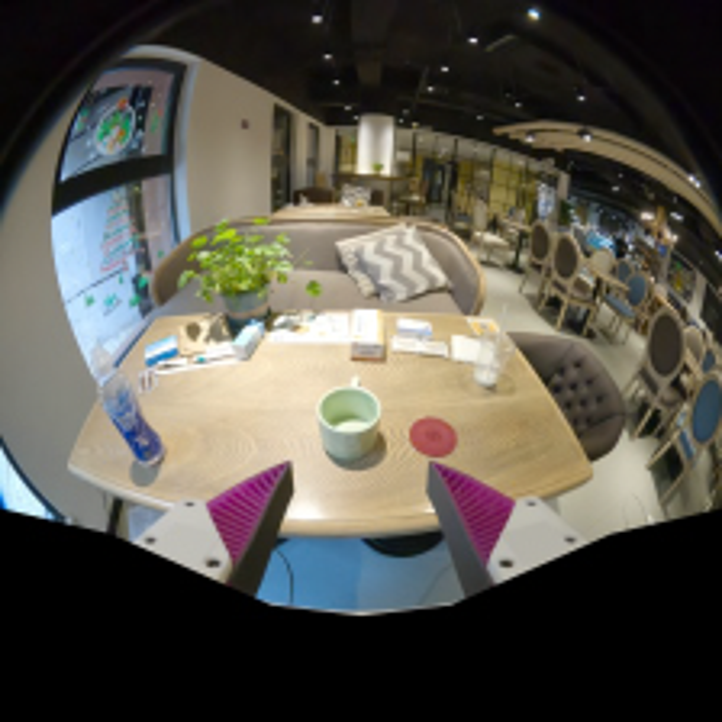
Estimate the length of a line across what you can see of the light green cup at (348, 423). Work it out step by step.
True size ≈ 12.0 cm
Edges: (348, 388), (348, 459)
Apparent size = 459 - 388 = 71 px
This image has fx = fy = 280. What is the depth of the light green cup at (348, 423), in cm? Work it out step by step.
Depth = focal length * true size / apparent size = 280 * 12.0 / 71 = 47.3 cm
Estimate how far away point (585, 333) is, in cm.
237.2
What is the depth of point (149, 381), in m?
0.545
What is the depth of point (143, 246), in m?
1.255
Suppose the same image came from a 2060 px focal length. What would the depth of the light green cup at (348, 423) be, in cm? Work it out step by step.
Depth = focal length * true size / apparent size = 2060 * 12.0 / 71 = 348.2 cm
